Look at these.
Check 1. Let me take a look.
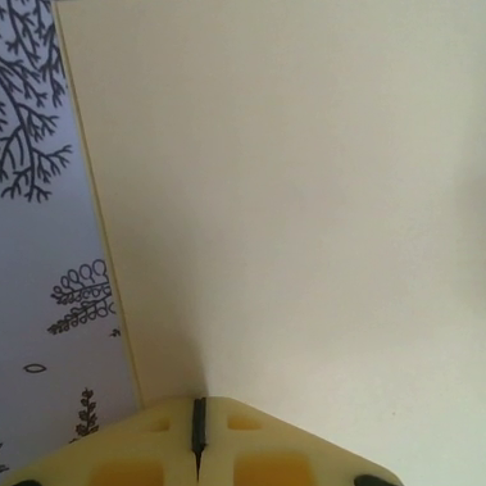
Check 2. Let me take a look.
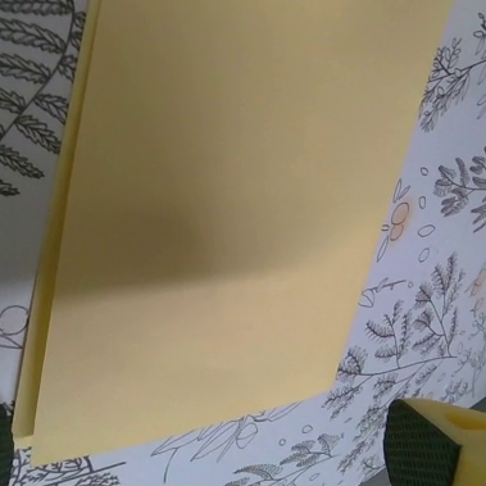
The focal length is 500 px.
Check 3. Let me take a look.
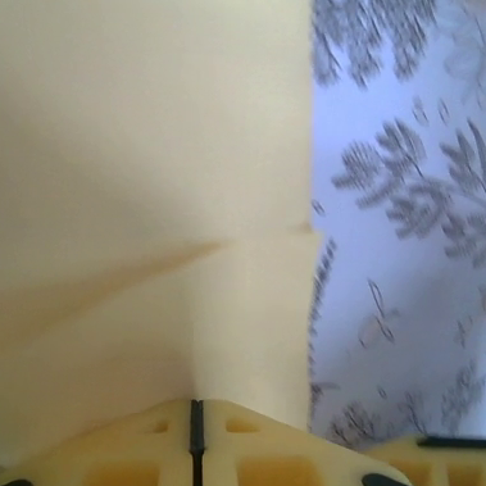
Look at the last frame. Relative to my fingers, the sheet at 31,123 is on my left.
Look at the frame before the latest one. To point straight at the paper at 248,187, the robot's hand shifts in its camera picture up.
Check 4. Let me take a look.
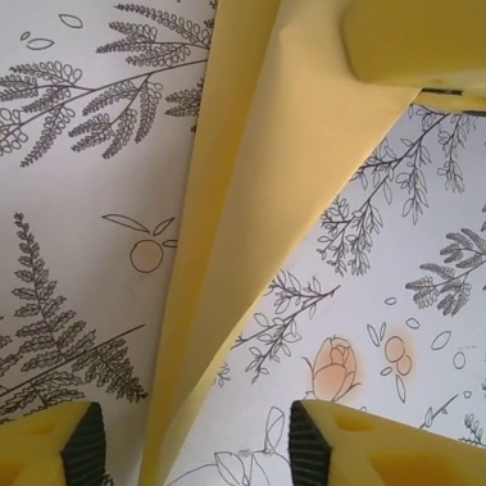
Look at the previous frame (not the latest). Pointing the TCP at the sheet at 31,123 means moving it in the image up.
